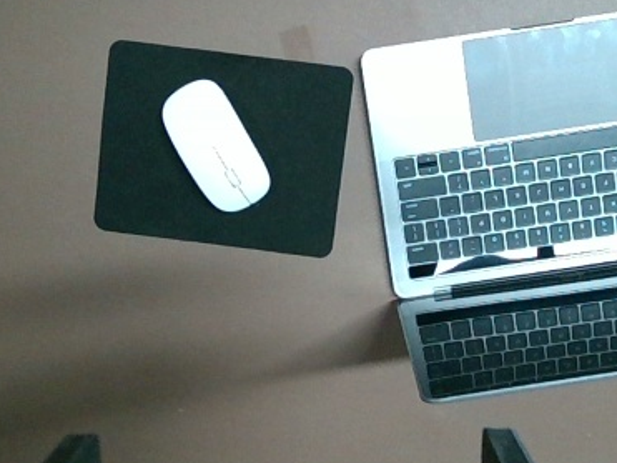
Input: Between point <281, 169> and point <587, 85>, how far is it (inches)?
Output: I get 10.4 inches.
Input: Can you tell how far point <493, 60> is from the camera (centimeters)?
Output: Estimated at 51.8 centimeters.
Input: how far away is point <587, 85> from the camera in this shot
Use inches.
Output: Estimated at 20.3 inches.
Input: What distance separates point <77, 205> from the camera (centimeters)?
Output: Roughly 56.0 centimeters.
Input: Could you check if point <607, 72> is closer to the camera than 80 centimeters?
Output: Yes.
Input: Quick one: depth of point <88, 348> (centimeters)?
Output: Its depth is about 57.8 centimeters.
